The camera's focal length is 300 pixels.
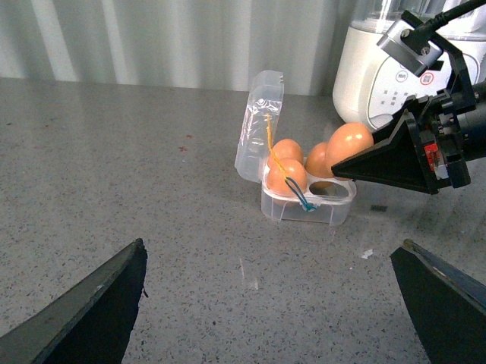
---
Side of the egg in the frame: right.
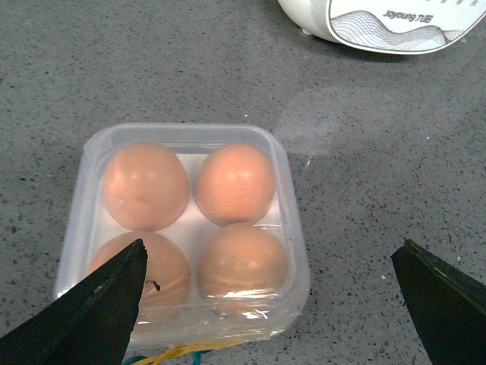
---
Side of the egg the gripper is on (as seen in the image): right
